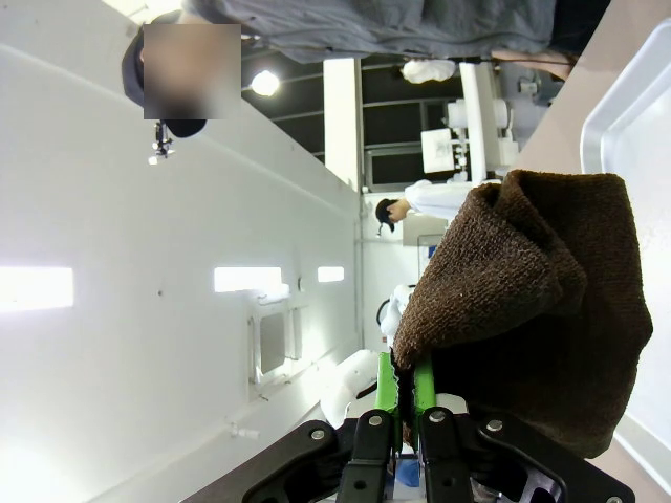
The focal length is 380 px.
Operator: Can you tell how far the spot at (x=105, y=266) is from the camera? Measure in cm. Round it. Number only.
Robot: 166
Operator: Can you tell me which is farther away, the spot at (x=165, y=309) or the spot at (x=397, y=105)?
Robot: spot at (x=397, y=105)
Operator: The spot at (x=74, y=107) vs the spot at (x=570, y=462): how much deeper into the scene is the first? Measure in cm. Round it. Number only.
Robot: 134
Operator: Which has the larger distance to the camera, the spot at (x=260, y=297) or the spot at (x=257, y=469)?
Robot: spot at (x=260, y=297)
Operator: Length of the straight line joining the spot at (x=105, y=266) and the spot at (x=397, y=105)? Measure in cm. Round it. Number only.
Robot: 605
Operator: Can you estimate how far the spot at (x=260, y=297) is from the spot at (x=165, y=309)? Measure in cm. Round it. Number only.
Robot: 118
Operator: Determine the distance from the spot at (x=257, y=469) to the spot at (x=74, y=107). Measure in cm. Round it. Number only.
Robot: 193
